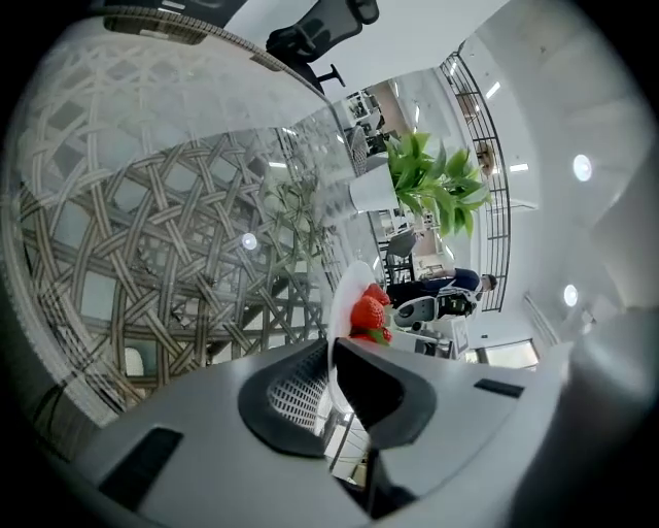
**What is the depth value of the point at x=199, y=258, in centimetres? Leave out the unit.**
9.2

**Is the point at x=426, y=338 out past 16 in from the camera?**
no

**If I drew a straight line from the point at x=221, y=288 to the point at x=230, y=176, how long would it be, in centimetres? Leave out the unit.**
9.9

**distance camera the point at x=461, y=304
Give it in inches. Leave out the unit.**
47.6

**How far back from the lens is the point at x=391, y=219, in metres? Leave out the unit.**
4.310

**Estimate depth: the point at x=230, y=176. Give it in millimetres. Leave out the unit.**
116

